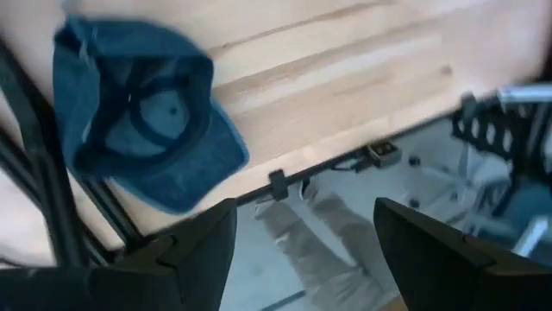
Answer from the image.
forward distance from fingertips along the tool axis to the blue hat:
0.215 meters.
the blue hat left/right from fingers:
0.161 meters to the left.
